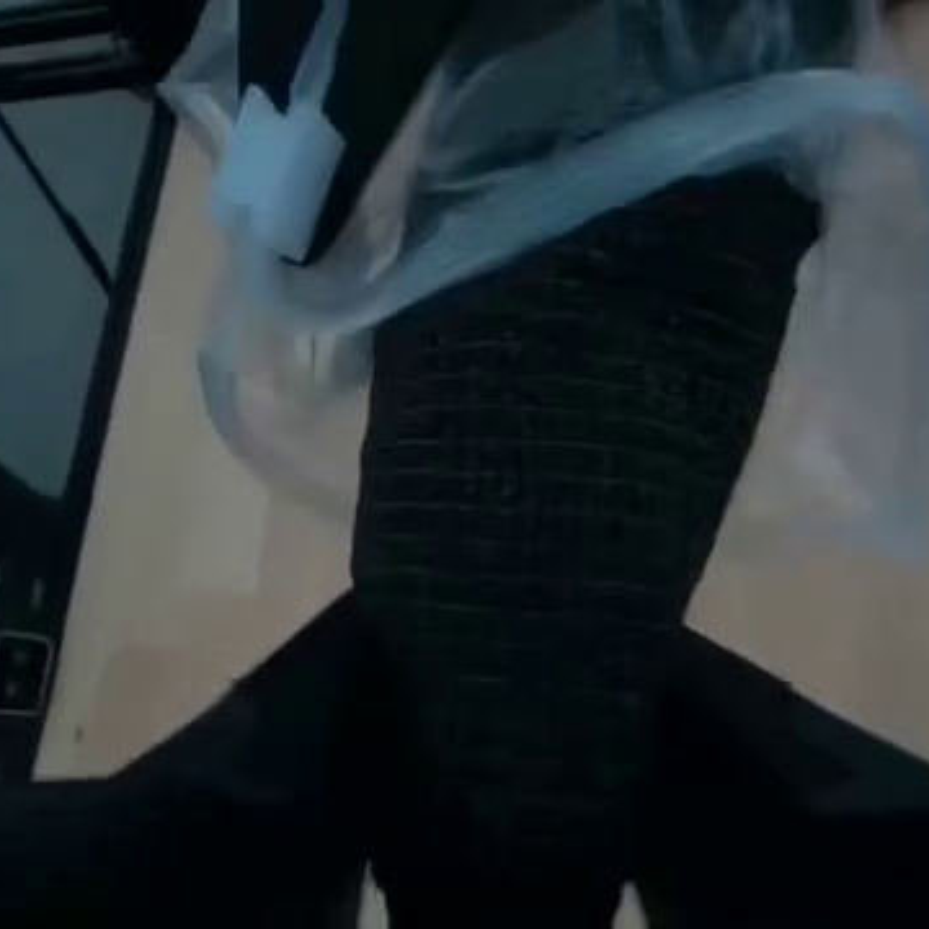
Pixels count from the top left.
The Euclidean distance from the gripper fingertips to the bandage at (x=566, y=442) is 1.4 in.
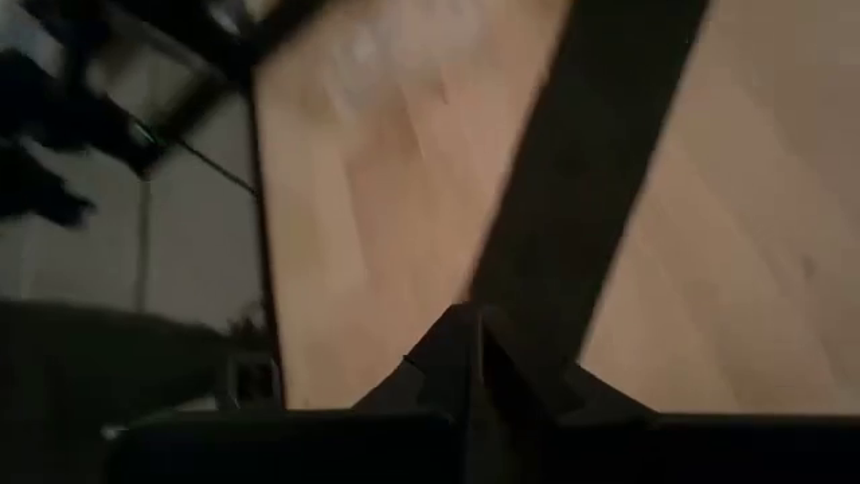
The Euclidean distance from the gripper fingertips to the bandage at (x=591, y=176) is 8.8 in.
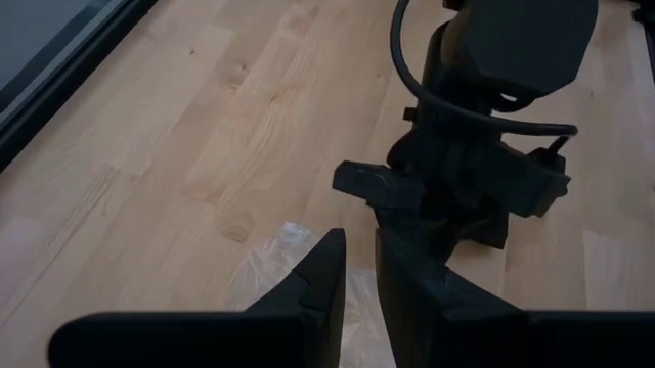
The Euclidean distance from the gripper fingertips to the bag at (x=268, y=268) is 9.0 in.
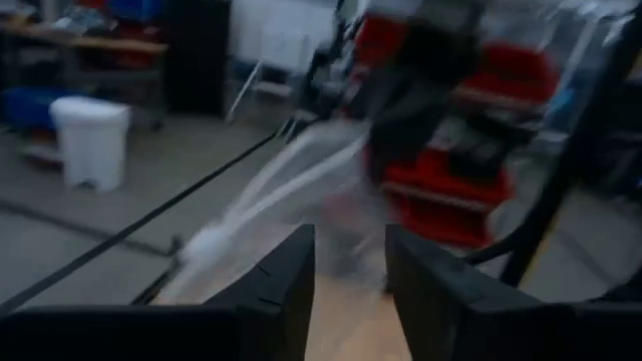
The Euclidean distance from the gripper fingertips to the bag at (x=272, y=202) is 2.1 in.
